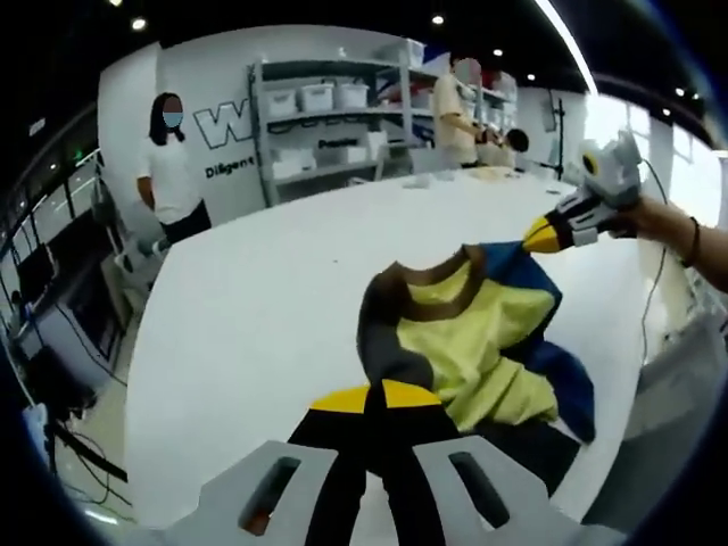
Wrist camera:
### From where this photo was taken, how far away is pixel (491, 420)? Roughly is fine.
18 centimetres

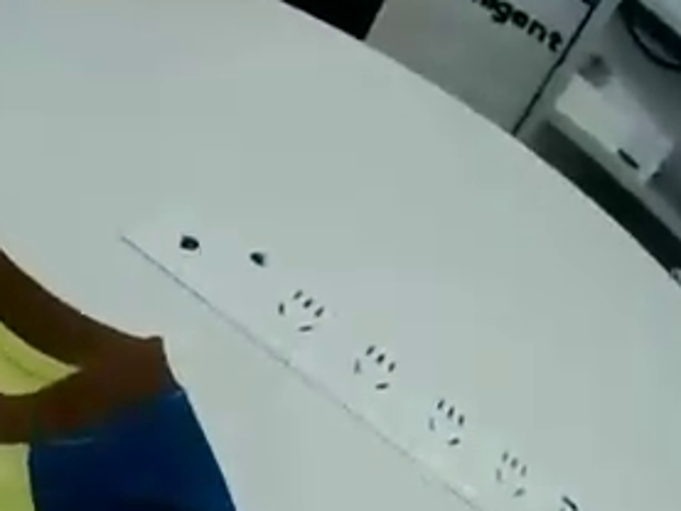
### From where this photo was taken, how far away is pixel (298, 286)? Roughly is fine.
25 centimetres

